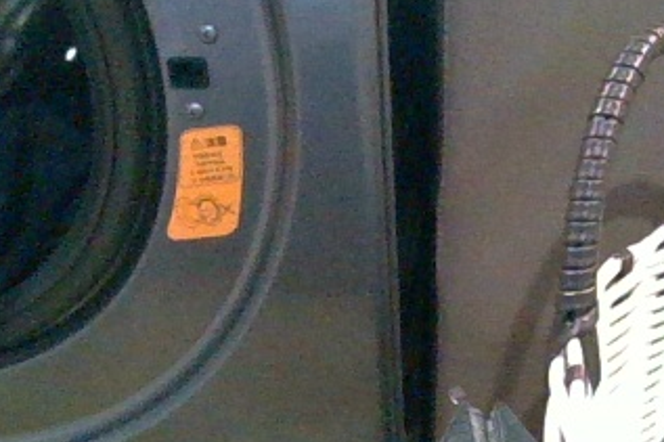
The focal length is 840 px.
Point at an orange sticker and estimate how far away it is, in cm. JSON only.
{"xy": [208, 202], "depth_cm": 42.1}
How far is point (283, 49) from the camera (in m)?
0.37
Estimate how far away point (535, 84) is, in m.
0.40
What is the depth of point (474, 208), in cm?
43.0
